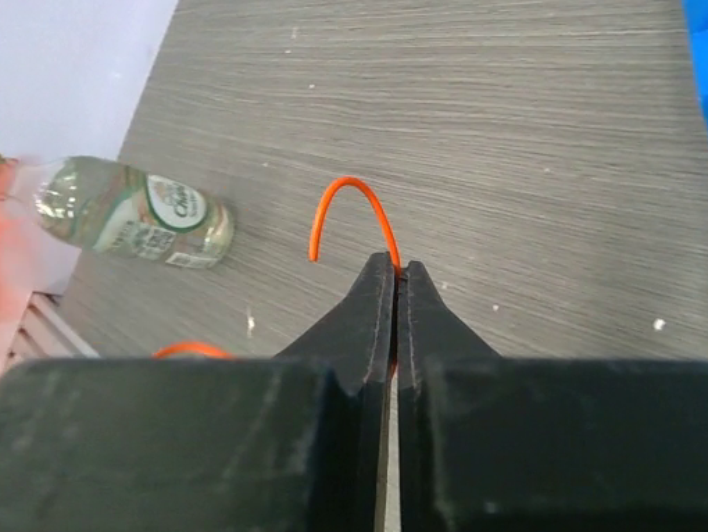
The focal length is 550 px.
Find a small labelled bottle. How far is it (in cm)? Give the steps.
Pixel: (96, 204)
Edges: (92, 251), (114, 163)
Size in the image = sqrt((114 - 92)**2 + (251 - 163)**2) = 91 px
Actual size ~ 6.2 cm
Depth = focal length * actual size / size in the image = 550 * 6.2 / 91 = 37.5 cm
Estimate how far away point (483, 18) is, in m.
0.343
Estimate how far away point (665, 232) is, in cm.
24.6
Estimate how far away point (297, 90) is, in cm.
43.9
